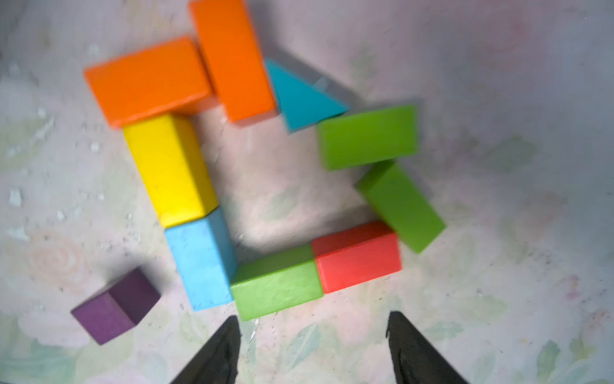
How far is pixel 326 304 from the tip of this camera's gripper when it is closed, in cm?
10.3

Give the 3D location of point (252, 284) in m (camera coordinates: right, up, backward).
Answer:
(-0.038, -0.057, -0.150)

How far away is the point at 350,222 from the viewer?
0.584ft

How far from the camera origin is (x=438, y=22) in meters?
0.155

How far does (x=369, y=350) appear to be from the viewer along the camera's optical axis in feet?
0.669

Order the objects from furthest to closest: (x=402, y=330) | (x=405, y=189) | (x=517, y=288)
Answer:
(x=517, y=288) → (x=405, y=189) → (x=402, y=330)

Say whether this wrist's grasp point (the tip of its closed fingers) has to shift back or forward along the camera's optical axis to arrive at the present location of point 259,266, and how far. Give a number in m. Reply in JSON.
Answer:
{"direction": "forward", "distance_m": 0.067}

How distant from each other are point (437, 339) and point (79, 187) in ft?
1.057

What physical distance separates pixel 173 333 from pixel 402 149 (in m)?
0.221

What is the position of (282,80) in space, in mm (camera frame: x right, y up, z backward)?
(-15, 61, -124)

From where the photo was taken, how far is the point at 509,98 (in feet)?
0.563

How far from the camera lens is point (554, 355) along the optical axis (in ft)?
0.766

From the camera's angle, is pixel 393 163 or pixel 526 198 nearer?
pixel 393 163

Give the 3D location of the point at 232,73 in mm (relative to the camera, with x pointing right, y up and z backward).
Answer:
(-42, 64, -120)

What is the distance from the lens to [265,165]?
161 millimetres

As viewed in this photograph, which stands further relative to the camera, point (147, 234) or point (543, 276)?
point (543, 276)

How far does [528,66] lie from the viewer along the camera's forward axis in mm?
168

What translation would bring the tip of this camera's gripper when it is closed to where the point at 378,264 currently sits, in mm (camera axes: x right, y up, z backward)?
(50, 4, -61)

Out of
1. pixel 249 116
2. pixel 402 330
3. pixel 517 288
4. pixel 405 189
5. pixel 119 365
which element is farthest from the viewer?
pixel 517 288

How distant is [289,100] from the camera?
0.413 ft

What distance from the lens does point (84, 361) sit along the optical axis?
0.173 m

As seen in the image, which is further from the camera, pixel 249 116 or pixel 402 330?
pixel 249 116

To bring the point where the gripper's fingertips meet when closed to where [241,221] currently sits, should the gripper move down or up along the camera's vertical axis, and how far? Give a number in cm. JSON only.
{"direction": "up", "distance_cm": 3.2}

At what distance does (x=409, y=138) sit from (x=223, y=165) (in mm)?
129

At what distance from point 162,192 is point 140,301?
82mm

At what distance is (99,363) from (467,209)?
1.079ft

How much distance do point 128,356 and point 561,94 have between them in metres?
0.408
